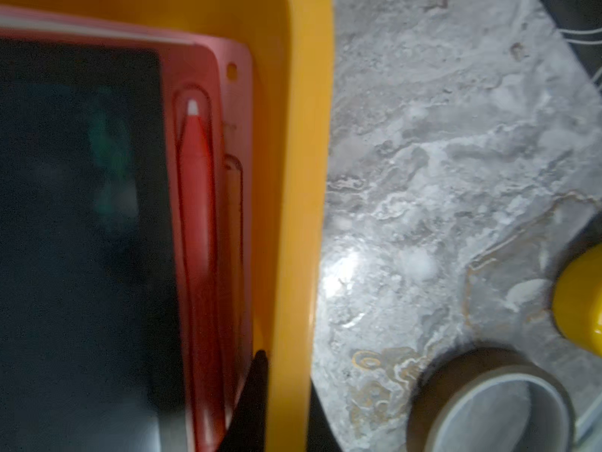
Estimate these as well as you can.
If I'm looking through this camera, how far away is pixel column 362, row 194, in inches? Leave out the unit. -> 5.0
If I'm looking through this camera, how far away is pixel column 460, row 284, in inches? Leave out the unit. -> 5.7
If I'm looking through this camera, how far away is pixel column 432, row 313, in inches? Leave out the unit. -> 5.7
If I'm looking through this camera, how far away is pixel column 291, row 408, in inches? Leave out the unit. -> 2.6
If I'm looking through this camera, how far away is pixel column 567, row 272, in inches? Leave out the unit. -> 6.1
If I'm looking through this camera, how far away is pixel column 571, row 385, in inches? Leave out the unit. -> 6.7
